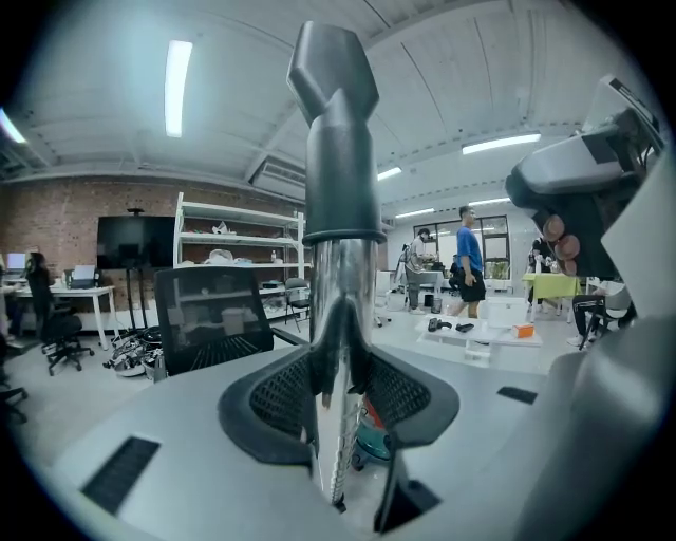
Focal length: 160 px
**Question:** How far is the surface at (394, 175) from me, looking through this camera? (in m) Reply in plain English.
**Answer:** Looks like 3.29 meters.

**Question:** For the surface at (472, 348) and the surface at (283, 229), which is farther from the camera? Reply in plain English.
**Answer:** My answer is the surface at (283, 229).

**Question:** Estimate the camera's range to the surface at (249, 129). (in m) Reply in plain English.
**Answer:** That's 1.74 meters.

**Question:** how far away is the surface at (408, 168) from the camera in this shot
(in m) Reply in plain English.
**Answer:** 2.94 meters.

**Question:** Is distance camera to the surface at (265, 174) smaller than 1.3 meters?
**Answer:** no

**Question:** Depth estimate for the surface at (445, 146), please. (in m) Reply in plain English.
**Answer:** I'd say 2.01 meters.

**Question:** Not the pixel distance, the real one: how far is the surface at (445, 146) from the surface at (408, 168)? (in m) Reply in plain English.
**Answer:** Around 0.98 meters.

